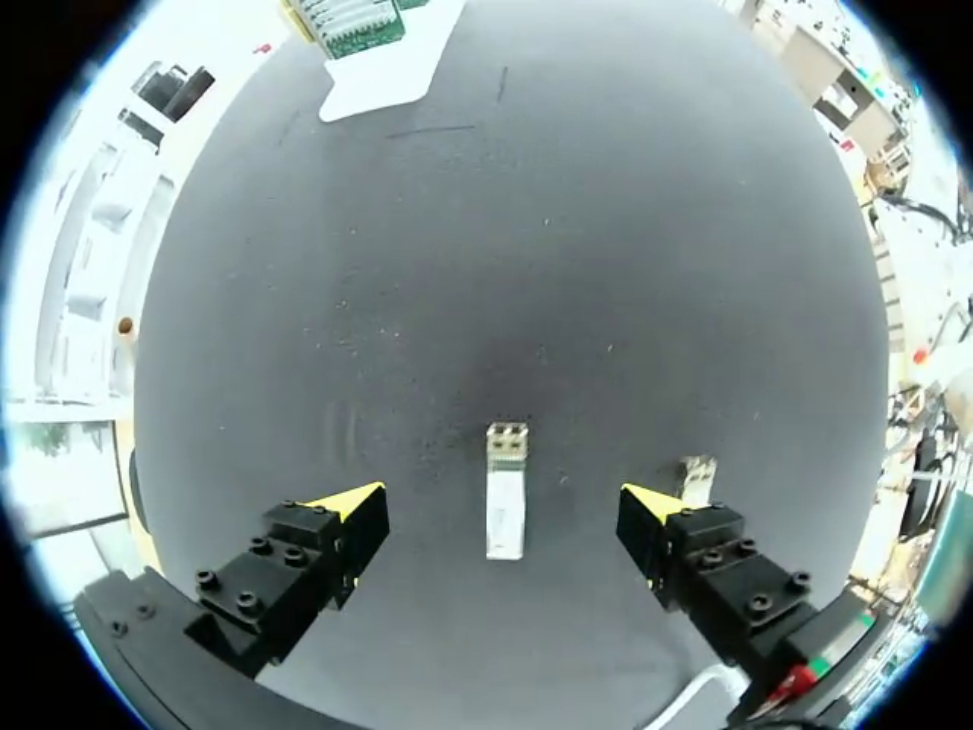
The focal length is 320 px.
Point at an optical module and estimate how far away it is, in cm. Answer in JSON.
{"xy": [507, 491], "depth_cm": 11.8}
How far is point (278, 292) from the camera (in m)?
0.139
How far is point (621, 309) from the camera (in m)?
0.126
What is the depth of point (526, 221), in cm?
13.2
